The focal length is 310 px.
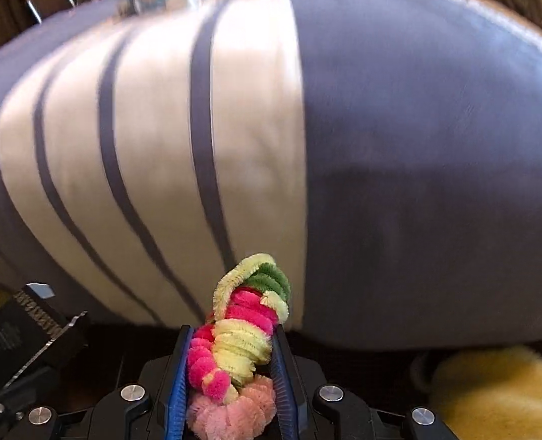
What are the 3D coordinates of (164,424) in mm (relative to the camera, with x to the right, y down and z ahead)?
(-24, 48, 59)

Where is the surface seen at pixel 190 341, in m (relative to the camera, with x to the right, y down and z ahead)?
(-0.028, 0.042, 0.100)

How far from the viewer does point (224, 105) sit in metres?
0.134

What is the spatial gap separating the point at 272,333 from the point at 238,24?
0.505ft

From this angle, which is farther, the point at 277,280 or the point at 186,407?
the point at 277,280

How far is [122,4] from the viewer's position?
0.251 meters

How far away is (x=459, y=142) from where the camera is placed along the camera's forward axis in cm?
12.5

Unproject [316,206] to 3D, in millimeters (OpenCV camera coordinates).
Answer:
(22, -7, 148)

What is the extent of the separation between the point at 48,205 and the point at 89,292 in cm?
12.3

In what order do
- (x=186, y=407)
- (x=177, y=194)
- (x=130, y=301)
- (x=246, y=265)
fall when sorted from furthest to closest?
(x=130, y=301) → (x=177, y=194) → (x=246, y=265) → (x=186, y=407)

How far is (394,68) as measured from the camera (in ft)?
0.418

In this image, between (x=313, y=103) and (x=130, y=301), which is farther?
(x=130, y=301)

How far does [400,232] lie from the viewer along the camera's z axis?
0.491ft

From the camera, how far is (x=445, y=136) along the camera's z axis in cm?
12.6

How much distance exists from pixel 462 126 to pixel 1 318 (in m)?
0.280

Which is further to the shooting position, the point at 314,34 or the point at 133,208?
the point at 133,208

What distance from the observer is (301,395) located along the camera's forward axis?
0.070 m

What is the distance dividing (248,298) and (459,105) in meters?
0.133

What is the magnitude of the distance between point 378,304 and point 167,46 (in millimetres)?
209

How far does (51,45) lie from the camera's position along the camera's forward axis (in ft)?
0.820

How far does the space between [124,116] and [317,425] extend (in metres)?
0.154

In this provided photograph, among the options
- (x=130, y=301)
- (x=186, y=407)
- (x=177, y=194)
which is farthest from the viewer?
(x=130, y=301)

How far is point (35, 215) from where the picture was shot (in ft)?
0.561
